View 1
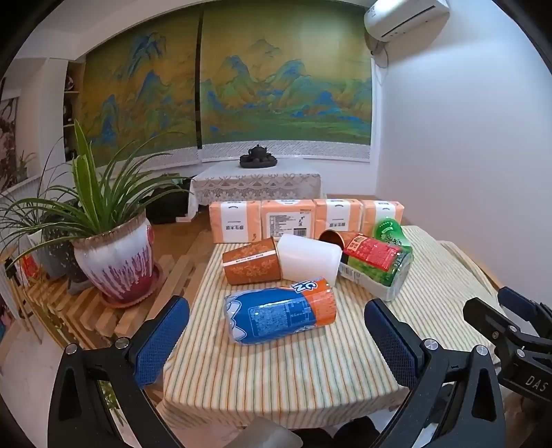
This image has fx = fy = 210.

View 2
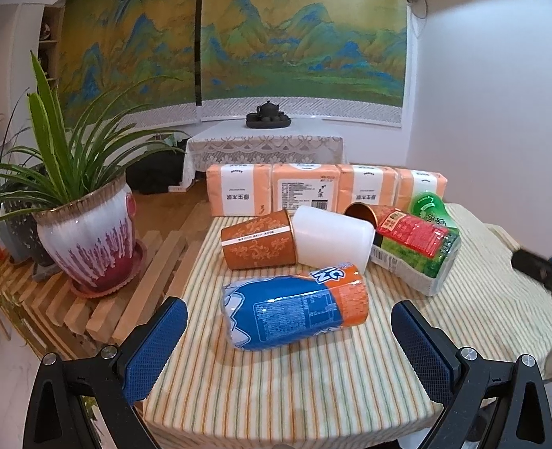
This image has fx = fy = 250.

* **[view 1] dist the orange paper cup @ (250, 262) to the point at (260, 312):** 11 cm
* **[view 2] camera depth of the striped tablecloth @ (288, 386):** 18 cm
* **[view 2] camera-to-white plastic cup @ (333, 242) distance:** 28 cm
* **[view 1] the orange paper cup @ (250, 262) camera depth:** 32 cm
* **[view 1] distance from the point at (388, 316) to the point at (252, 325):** 16 cm
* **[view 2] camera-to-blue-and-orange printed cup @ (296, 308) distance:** 19 cm
